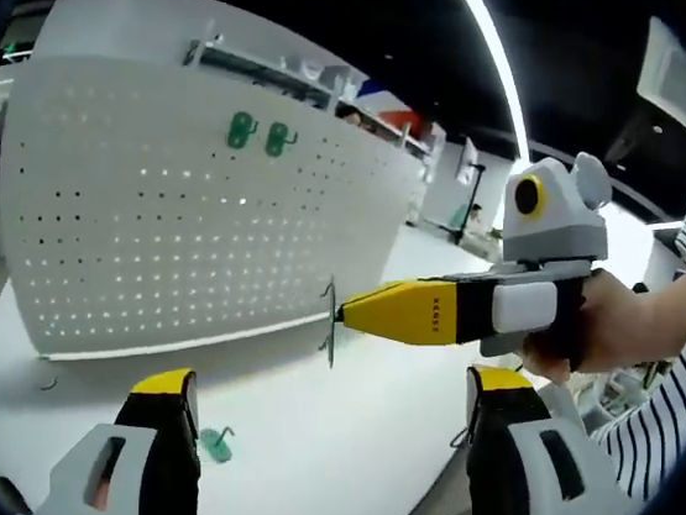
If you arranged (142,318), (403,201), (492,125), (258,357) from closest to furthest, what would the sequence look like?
(142,318) < (258,357) < (403,201) < (492,125)

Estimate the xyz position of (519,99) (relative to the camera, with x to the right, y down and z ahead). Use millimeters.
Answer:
(2544, -2185, 2576)

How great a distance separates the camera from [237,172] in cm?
28.4

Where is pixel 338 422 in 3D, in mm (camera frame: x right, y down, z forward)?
(-4, 228, 311)

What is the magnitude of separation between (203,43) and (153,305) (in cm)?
214.1

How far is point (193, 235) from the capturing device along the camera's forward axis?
0.28 m

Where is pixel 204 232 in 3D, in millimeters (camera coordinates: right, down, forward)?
(-169, -29, 289)

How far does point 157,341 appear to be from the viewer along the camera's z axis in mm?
296

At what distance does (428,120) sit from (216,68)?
3839 millimetres

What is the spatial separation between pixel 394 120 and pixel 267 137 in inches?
167.88

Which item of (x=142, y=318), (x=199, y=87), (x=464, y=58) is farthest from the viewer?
(x=464, y=58)

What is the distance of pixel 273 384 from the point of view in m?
0.34

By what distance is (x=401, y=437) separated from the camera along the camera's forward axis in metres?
0.31

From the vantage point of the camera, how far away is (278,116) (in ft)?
0.93

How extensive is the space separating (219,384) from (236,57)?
7.854 feet

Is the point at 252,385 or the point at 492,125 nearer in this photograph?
the point at 252,385

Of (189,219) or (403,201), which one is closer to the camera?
(189,219)

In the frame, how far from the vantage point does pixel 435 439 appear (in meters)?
0.31

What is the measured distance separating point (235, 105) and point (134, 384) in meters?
0.37

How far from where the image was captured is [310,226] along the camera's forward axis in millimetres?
408

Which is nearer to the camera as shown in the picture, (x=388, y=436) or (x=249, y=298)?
(x=388, y=436)

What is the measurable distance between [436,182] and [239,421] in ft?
17.73

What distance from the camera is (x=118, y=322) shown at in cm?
24.0
